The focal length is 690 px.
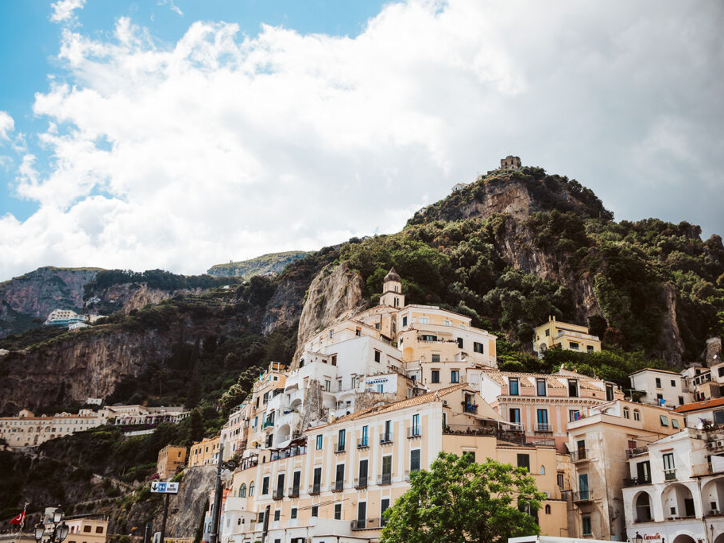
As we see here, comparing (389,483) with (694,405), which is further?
(694,405)

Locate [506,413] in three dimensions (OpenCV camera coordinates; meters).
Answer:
(9.44, 9.29, 44.62)

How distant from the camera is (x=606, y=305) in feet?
255

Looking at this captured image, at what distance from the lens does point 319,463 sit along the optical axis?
44.5 metres

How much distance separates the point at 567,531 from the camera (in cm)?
3708

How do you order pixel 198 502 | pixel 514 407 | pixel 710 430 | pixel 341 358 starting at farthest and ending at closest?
pixel 198 502
pixel 341 358
pixel 514 407
pixel 710 430

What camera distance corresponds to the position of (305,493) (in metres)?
44.4

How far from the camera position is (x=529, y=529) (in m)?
29.2

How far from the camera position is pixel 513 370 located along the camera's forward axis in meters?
64.8

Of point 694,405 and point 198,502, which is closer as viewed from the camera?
point 694,405

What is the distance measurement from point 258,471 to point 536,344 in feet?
126

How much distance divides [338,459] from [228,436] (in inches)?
1450

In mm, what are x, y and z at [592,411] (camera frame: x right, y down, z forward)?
(14544, 8835, 43038)

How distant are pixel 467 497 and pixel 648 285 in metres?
57.0

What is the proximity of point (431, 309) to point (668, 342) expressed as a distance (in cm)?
2763

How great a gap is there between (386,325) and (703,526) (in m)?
40.8

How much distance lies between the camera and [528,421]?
44430 mm

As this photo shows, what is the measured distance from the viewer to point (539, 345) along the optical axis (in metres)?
75.4

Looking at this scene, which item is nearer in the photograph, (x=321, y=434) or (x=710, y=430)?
(x=710, y=430)

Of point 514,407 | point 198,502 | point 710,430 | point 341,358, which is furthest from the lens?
point 198,502

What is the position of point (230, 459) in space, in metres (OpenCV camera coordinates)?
(-13.05, 18.70, 68.73)

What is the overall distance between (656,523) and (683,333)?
4642cm

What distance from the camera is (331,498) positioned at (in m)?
42.5
